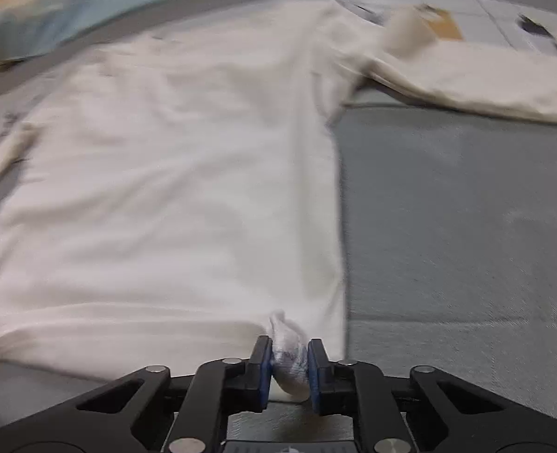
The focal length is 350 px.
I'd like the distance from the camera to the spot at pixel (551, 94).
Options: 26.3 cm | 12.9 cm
26.3 cm
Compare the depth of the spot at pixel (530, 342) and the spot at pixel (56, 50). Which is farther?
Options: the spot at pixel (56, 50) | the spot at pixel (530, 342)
the spot at pixel (56, 50)
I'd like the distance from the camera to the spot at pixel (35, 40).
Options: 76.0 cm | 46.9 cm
76.0 cm
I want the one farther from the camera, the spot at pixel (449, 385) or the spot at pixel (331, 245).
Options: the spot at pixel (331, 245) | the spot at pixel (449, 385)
the spot at pixel (331, 245)
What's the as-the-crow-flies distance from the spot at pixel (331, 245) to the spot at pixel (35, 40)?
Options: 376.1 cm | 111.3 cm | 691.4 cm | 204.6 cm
111.3 cm
